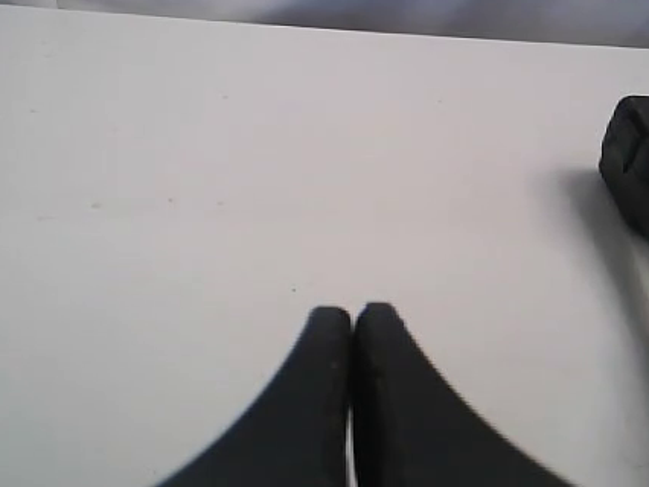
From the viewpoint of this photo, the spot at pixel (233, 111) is 0.543 metres away.
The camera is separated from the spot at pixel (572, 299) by 0.395 metres.
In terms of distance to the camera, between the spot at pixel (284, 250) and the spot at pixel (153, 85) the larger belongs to the spot at pixel (153, 85).
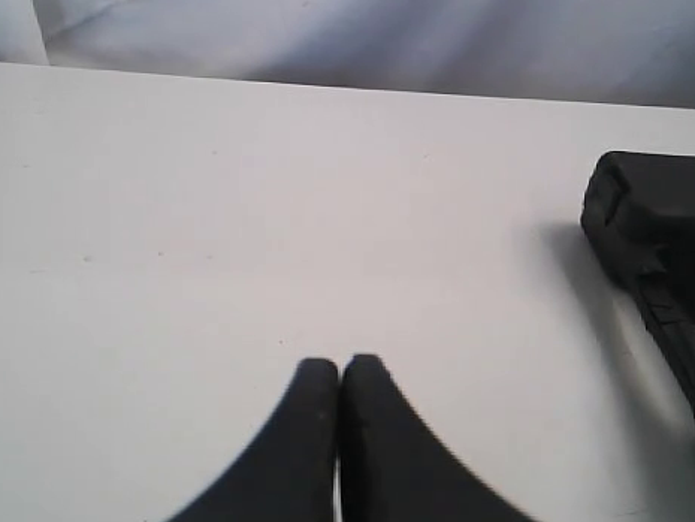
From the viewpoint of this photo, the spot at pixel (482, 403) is 0.364 metres away.
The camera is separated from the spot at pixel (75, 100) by 0.622 metres.
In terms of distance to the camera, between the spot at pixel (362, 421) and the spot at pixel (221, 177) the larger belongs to the spot at pixel (221, 177).
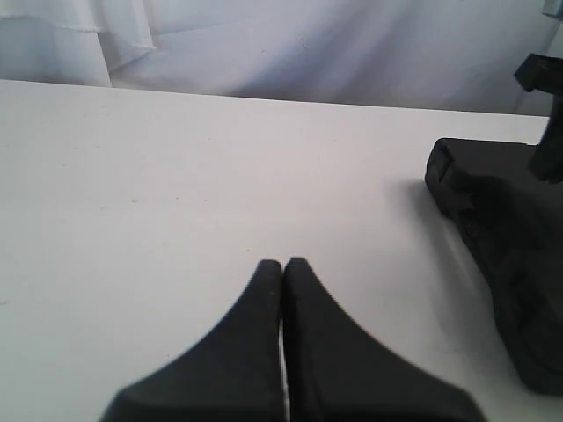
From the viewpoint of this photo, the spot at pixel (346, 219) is 0.435 metres away.
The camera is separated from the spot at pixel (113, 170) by 0.490 metres.
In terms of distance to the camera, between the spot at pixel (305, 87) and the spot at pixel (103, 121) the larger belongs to the spot at pixel (305, 87).
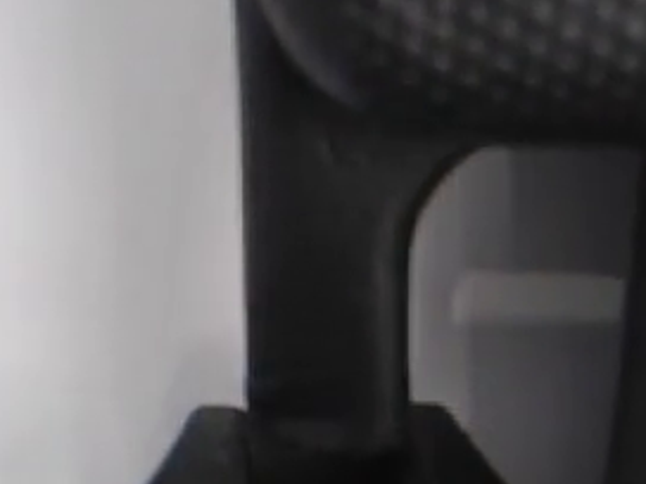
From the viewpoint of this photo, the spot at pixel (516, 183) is 0.141 metres away.
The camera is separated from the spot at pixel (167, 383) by 0.152 metres.
